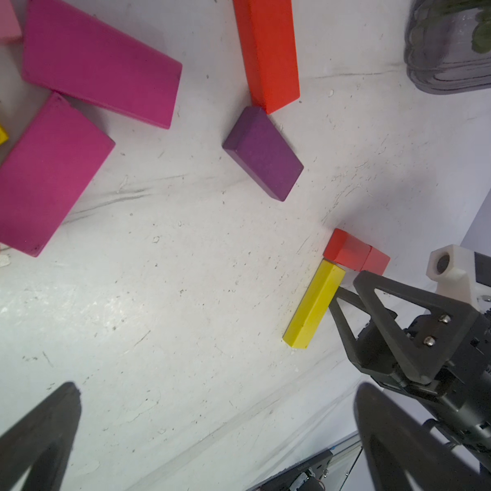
Compute the distance along the gripper's forward axis from the finger tips to the purple block located at <255, 144>. In cm, please. No need to be exact.
=> around 11cm
Give the distance from the end effector fingertips to the pink block located at <83, 60>. In cm, please. No need to be exact.
=> around 13cm
Could you tell me the side and height adjustment to line the gripper up with the purple block located at <255, 144> in cm? No need to be exact.
=> right: 2cm, up: 6cm
Would you need to slide right to line up with the long yellow block located at <329, 275>?
=> yes
Depth estimate for the long yellow block located at <329, 275>, please. In cm, please. No need to be exact.
=> around 27cm
